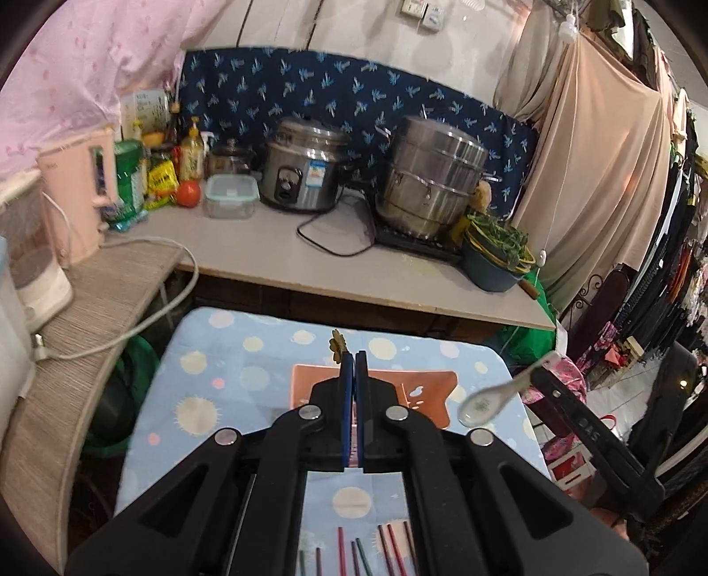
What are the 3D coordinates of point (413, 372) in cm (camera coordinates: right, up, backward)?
(6.4, -9.3, -28.5)

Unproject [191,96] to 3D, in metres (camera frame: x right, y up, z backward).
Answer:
(-0.615, 0.722, -0.697)

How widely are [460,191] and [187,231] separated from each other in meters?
0.70

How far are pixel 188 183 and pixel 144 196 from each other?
0.16 m

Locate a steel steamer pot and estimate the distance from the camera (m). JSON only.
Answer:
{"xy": [432, 177], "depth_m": 0.626}

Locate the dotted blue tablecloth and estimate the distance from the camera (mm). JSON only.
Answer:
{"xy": [230, 368], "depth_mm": 378}

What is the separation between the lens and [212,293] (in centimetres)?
63.7

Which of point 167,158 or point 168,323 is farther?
point 167,158

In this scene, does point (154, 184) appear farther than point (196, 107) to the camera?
No

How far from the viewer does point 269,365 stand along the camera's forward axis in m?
0.41

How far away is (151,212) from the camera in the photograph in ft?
1.89

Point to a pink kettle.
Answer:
(80, 200)

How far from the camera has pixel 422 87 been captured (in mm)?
754

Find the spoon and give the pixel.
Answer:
(480, 404)

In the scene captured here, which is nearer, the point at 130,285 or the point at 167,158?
the point at 130,285

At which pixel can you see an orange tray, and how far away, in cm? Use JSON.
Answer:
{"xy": [436, 392], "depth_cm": 31.0}

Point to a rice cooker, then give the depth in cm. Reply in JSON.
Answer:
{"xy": [303, 166], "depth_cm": 65.9}

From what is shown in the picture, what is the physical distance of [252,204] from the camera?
654mm

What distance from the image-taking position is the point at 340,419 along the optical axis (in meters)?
0.08

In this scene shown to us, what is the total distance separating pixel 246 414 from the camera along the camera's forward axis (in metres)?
0.33

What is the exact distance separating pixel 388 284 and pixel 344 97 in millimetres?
679

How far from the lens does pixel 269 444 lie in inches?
2.41
